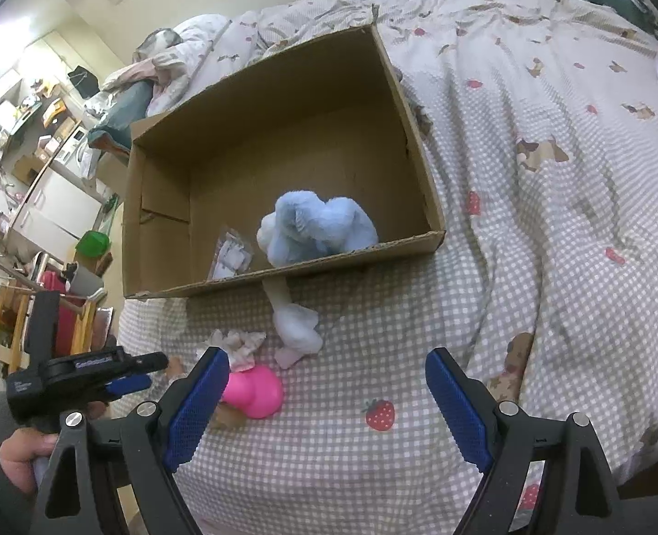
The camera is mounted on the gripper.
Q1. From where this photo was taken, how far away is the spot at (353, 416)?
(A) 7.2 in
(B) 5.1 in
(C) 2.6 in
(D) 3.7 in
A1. A

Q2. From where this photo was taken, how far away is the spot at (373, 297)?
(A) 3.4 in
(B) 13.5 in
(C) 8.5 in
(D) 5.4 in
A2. C

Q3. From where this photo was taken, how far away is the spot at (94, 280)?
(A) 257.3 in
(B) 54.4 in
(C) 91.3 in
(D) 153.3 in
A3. B

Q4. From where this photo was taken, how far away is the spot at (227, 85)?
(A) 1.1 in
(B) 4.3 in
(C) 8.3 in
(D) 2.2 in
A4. C

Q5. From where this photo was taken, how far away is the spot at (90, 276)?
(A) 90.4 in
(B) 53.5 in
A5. B

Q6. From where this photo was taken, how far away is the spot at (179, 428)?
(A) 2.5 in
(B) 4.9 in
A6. A

